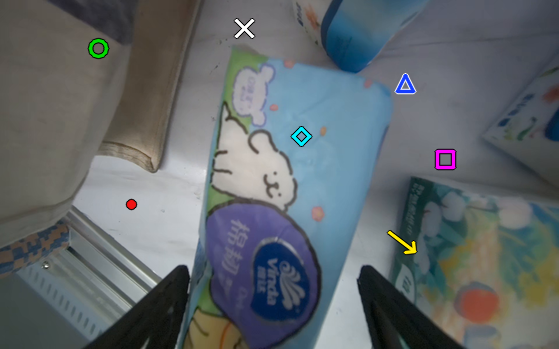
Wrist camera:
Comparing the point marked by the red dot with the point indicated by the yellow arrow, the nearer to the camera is the point indicated by the yellow arrow.
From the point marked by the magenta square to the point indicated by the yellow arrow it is 7 centimetres.
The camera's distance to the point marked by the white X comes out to 16 centimetres.
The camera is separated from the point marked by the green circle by 8 centimetres.
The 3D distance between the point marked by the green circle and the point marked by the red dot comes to 17 centimetres.
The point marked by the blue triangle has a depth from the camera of 14 centimetres.
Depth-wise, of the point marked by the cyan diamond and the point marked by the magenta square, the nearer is the point marked by the cyan diamond.
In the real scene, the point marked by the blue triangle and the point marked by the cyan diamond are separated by 13 centimetres, point to point.
